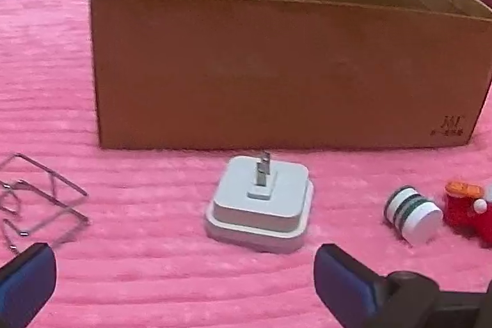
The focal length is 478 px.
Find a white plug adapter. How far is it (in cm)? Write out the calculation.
Position in the image: (260, 206)
Opposite edges: (250, 247), (271, 160)
Apparent size = sqrt((271 - 250)^2 + (247 - 160)^2) = 89 px
Actual size: about 5.6 cm
Distance = focal length * actual size / apparent size = 478 * 5.6 / 89 = 30.1 cm
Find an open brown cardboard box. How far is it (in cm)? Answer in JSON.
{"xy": [288, 75], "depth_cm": 33.6}
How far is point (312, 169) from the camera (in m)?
0.36
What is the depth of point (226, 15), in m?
0.31
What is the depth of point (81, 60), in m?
0.50
